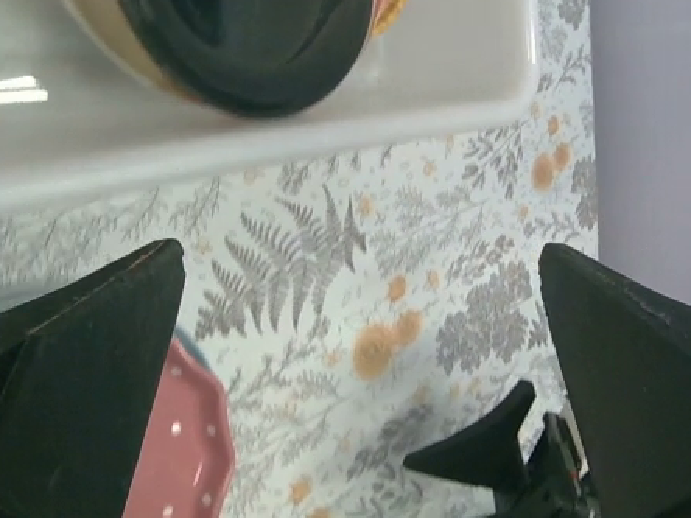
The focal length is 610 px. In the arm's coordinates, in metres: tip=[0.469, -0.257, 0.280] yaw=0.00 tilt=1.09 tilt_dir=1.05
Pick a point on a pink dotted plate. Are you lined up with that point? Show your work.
Pink dotted plate: pixel (185, 464)
Where the gripper would land, going straight down: (48, 213)
Offset right in the image: about 0.074 m
Offset up in the image: about -0.159 m
Image right, in the arm's axes = (cos(yaw), sin(yaw)) = (cos(0.00), sin(0.00)) = (1.000, 0.000)
Image up, in the arm's axes = (-sin(yaw), cos(yaw)) = (0.000, 1.000)
Move = offset right * image right + offset up * image up = 0.074 * (1.000, 0.000) + (-0.159) * (0.000, 1.000) = (0.074, -0.159) m
New position = tip + move = (0.469, -0.257) + (0.074, -0.159) = (0.543, -0.416) m
Distance to move = sqrt(0.074^2 + (-0.159)^2) = 0.175 m
Lined up (within 0.02 m)? 0.175 >= 0.02, so no
